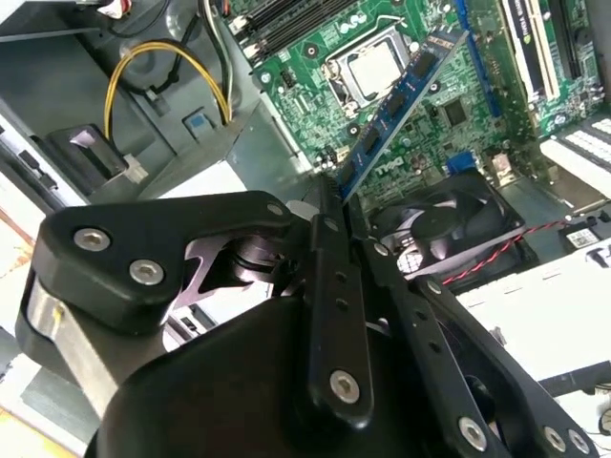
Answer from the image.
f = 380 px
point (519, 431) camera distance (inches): 3.2
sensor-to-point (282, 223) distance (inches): 4.4
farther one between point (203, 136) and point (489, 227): point (203, 136)
